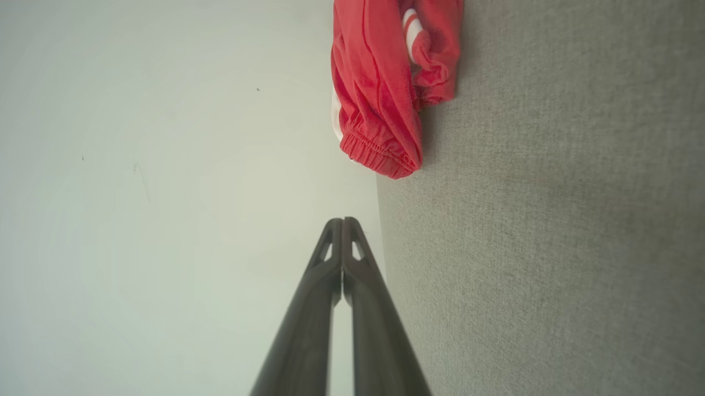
the garment @ x=385, y=87 camera depth (cm): 16.5
the point at x=204, y=82 camera depth (cm): 56.0
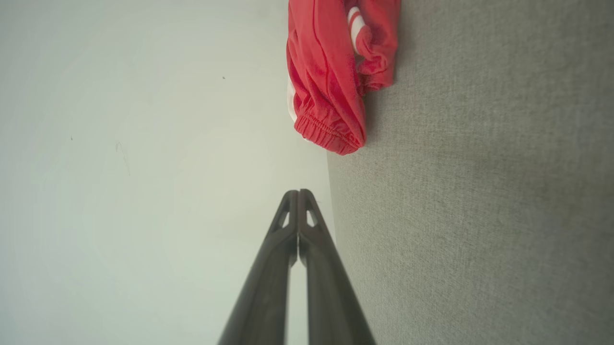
the garment @ x=331, y=77 camera depth (cm): 16.5
the point at x=393, y=328 camera depth (cm): 21.5
